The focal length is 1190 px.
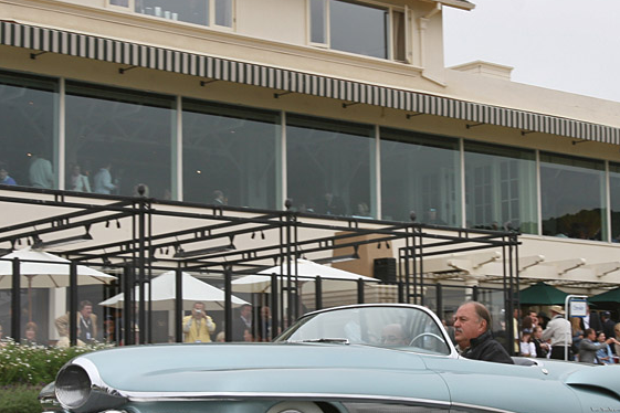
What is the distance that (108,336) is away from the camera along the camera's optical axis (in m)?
21.1

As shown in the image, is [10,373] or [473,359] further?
[10,373]

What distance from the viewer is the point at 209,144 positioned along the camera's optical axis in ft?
87.1

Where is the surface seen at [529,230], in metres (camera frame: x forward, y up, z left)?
(31.56, -0.63, -5.88)

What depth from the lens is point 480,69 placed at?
33993 millimetres

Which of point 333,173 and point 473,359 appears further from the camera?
point 333,173

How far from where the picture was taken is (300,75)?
2626 centimetres

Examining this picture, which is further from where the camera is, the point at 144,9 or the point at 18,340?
the point at 144,9

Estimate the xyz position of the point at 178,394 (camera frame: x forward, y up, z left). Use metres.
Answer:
(6.72, -1.06, 0.74)

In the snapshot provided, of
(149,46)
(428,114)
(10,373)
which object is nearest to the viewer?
(10,373)

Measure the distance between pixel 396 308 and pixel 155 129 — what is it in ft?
58.5

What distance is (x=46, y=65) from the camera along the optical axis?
24.3 m

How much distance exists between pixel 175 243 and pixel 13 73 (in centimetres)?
661

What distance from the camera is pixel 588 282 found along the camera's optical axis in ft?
100

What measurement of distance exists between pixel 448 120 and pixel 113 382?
24088mm

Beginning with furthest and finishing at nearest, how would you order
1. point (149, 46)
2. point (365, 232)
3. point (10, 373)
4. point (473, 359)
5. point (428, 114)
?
point (428, 114) → point (149, 46) → point (365, 232) → point (10, 373) → point (473, 359)

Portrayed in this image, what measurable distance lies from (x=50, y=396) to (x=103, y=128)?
711 inches

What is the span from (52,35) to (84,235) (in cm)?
497

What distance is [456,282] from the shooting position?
94.0ft

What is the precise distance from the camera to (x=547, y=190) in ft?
105

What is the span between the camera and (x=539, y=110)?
3249cm

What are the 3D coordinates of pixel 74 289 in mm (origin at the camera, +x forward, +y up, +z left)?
(18637, -1293, 3628)

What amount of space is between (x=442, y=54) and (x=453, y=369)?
79.4 feet
